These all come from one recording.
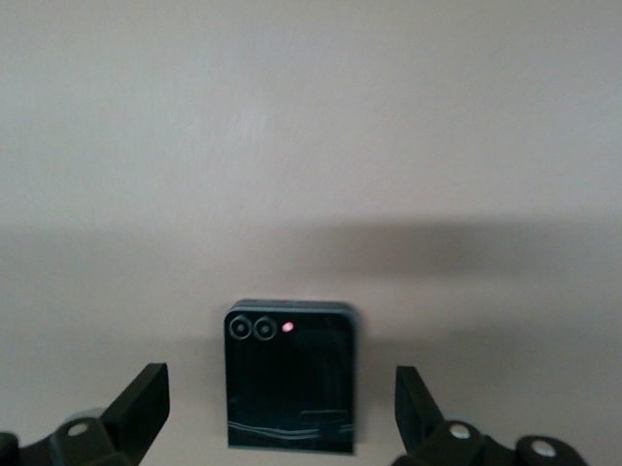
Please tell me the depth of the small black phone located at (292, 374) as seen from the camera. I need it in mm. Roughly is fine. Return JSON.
{"result_mm": 210}
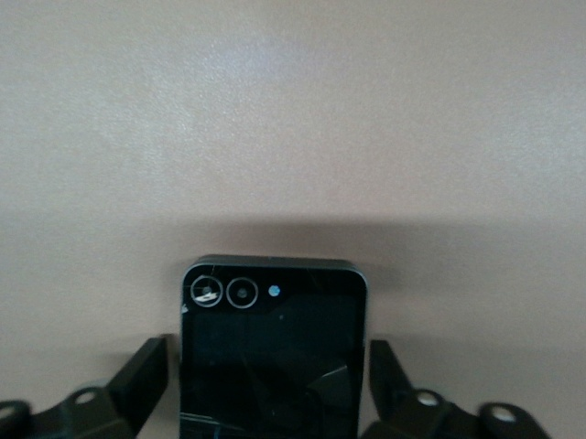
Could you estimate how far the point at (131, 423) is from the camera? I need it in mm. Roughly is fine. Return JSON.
{"result_mm": 117}
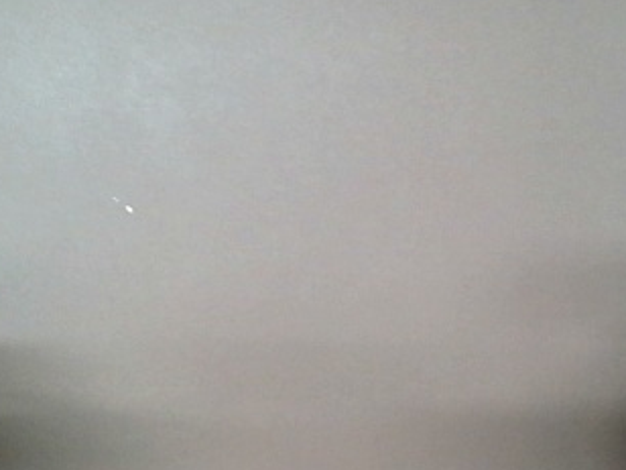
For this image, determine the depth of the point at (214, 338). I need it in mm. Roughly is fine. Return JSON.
{"result_mm": 426}
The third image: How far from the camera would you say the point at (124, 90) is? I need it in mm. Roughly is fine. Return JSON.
{"result_mm": 421}
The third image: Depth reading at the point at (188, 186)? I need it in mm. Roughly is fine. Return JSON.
{"result_mm": 421}
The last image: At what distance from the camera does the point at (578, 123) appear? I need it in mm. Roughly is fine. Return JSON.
{"result_mm": 384}
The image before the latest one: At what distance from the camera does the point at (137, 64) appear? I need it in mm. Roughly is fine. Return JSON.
{"result_mm": 140}
